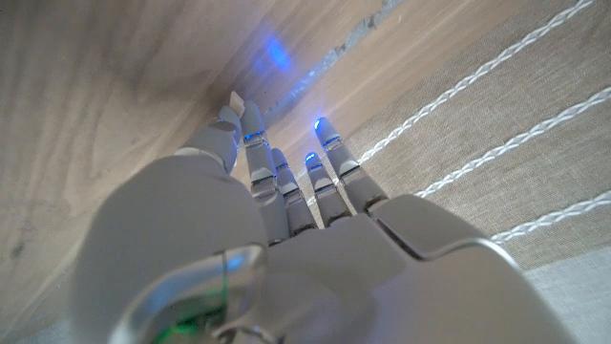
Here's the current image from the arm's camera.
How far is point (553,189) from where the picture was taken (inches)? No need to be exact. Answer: 12 in
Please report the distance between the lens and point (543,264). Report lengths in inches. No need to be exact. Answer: 12 in
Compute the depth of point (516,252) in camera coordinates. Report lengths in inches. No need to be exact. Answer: 13 in
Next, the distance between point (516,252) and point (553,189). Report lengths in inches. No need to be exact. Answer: 4 in
